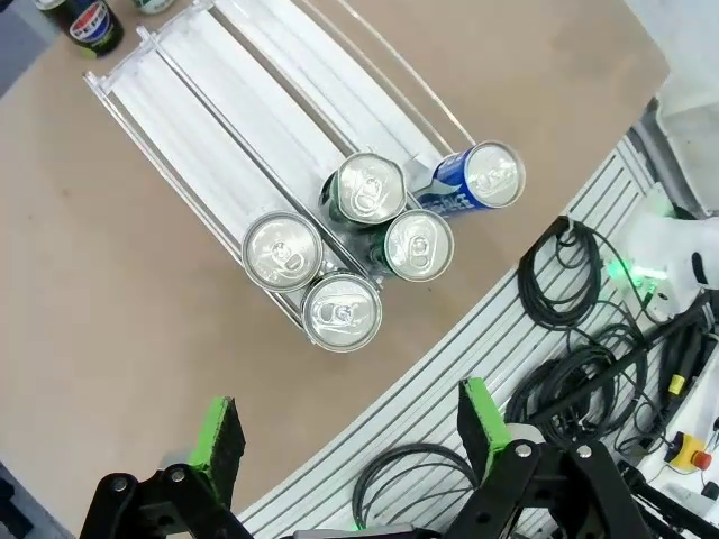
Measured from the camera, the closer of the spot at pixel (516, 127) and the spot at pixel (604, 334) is the spot at pixel (516, 127).
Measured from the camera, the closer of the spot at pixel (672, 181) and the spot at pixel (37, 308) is the spot at pixel (37, 308).
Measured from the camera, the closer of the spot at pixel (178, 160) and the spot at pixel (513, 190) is the spot at pixel (513, 190).
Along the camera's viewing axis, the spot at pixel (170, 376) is 39.8 cm out.
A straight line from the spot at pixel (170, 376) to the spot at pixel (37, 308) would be 18.5 cm long.
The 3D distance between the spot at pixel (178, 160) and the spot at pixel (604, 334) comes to 72.0 cm.
